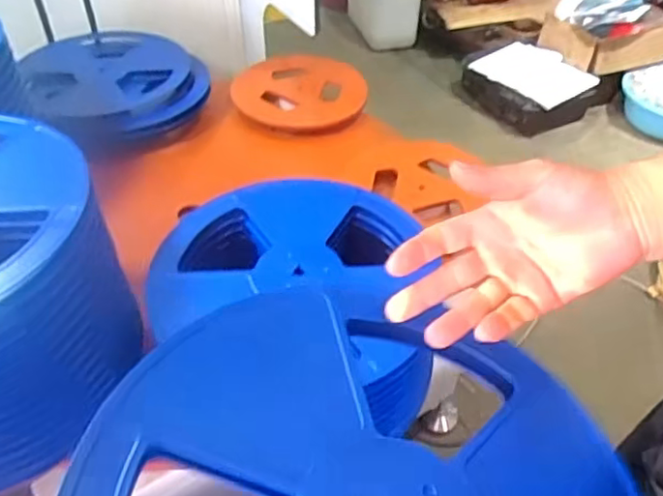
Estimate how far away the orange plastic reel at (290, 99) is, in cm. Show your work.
Opposite edges: (229, 94), (367, 94)
Actual span ~ 28.2 cm
Span in the image = 367 - 229 = 138 px
Focal length ~ 630 px
Distance = focal length * actual span / span in the image = 630 * 28.2 / 138 = 128.7 cm
